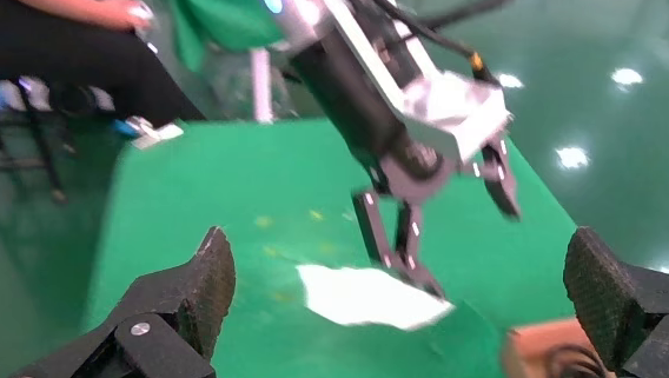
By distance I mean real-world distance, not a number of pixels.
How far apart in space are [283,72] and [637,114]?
5.361 feet

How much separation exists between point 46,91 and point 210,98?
627 mm

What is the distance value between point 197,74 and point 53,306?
1.380 m

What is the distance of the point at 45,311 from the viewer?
1383 millimetres

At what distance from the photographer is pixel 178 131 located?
792mm

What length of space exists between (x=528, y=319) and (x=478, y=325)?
0.056m

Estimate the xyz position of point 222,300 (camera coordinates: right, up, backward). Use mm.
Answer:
(-28, -29, -131)

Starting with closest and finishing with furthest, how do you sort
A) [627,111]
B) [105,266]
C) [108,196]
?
1. [105,266]
2. [108,196]
3. [627,111]

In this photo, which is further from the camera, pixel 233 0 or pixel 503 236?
pixel 233 0

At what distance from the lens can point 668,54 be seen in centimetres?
279.9

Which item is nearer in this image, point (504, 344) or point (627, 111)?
point (504, 344)

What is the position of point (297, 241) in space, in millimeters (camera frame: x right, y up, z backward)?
(-43, -63, -611)

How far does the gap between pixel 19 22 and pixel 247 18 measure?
60.9cm

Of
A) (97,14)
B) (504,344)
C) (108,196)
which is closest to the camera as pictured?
(504,344)

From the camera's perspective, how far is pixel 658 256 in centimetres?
158.6

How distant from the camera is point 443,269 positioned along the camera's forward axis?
57.5cm

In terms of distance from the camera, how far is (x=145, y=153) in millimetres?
742

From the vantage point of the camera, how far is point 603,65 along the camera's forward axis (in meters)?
2.657

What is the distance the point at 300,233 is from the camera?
621 millimetres

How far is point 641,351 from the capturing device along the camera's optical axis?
8.6 cm

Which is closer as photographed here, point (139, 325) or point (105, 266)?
point (139, 325)

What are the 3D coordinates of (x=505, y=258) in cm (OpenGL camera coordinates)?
(20.2, -8.2, -59.0)

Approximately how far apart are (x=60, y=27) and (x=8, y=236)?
66.4cm
